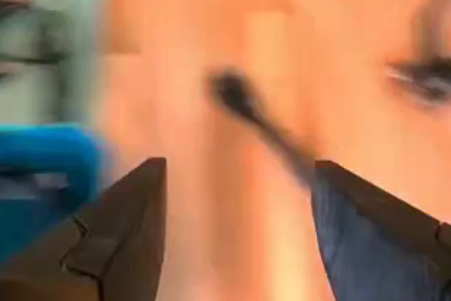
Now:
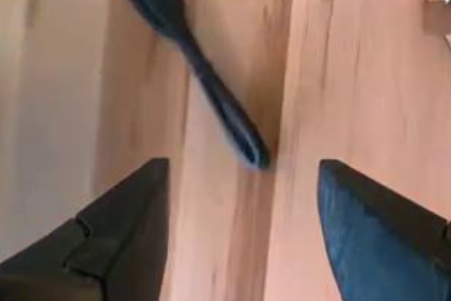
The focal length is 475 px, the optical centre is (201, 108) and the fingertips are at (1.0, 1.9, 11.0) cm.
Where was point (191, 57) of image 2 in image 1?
[256, 130]
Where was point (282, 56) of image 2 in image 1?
[313, 123]
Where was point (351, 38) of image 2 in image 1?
[348, 106]
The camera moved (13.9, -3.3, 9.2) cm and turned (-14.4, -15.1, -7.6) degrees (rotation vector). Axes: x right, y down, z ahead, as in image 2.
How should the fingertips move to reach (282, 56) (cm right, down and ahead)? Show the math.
Match in image 1: (313, 123)
Lens distortion: small
With the camera's turn undone = (313, 123) rotated by (14.4, 15.1, 7.6) degrees = (467, 23)
Shift in x = 467 - 282 = 185 px
Pixels from centre = 467 - 201 = 266 px
Depth = (focal length × move right - pixels from centre × move ahead) / shift = (475 × 13.9 - 266 × 9.2) / 185 = (6602.5 - 2447.2) / 185 = 4155.3 / 185 = 22.5 cm
Right of the camera = (x - centre x) × depth / focal length = (282 - 201) × 22.5 / 475 = 3.8 cm
Down from the camera = (y - centre y) × depth / focal length = (56 - 108) × 22.5 / 475 = -2.5 cm
From the fingertips = (right, down, depth) - fingertips = (3.8, -2.5, 22.5) - (1.0, 1.9, 11.0) = (2.8, -4.4, 11.5) cm
Between the fingers? no
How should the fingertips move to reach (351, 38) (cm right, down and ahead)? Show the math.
Match in image 1: (348, 106)
Lens distortion: small
With the camera's turn undone = (348, 106) rotated by (14.4, 15.1, 7.6) degrees = (516, 8)
Shift in x = 516 - 351 = 165 px
Pixels from centre = 516 - 201 = 315 px
Depth = (focal length × move right - pixels from centre × move ahead) / shift = (475 × 13.9 - 315 × 9.2) / 165 = (6602.5 - 2898) / 165 = 3704.5 / 165 = 22.5 cm
Right of the camera = (x - centre x) × depth / focal length = (351 - 201) × 22.5 / 475 = 7.1 cm
Down from the camera = (y - centre y) × depth / focal length = (38 - 108) × 22.5 / 475 = -3.3 cm
From the fingertips = (right, down, depth) - fingertips = (7.1, -3.3, 22.5) - (1.0, 1.9, 11.0) = (6.1, -5.2, 11.5) cm
Between the fingers? no
